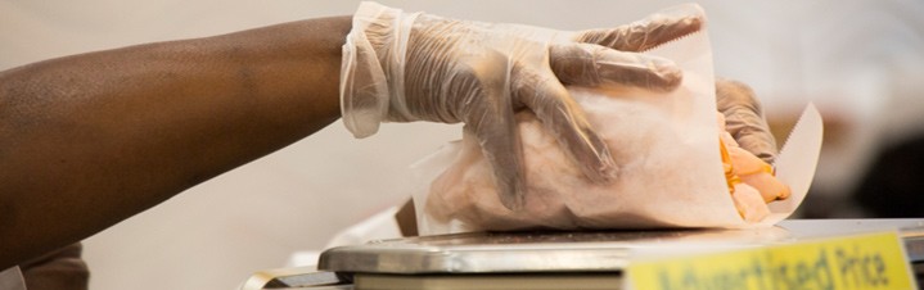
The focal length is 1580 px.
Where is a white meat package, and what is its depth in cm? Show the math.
Position in the image: (640, 157)
Opposite edges: (417, 203), (810, 176)
Size in the image = sqrt((810 - 417)^2 + (203 - 176)^2) = 394 px
Actual size ≈ 26.0 cm
Depth = focal length * actual size / size in the image = 1580 * 26.0 / 394 = 104.3 cm
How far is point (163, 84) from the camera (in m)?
1.086
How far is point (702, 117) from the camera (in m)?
1.029
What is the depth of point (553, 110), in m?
1.051
